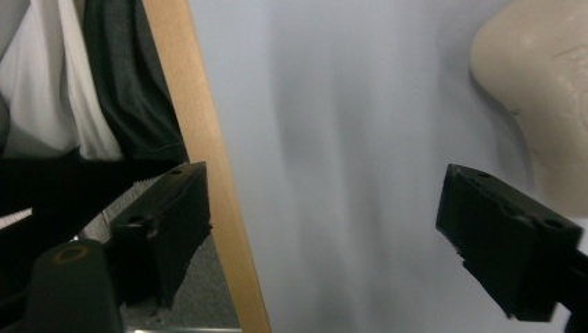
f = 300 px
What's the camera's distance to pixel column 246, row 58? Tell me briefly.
Close to 14.3 cm.
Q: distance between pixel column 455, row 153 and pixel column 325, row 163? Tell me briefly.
Roughly 6.2 cm in a straight line.
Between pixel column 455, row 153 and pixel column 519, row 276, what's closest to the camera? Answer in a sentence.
Pixel column 519, row 276 is the nearer one.
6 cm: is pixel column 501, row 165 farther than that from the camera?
yep
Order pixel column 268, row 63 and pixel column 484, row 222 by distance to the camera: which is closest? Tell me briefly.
Looks like pixel column 484, row 222.
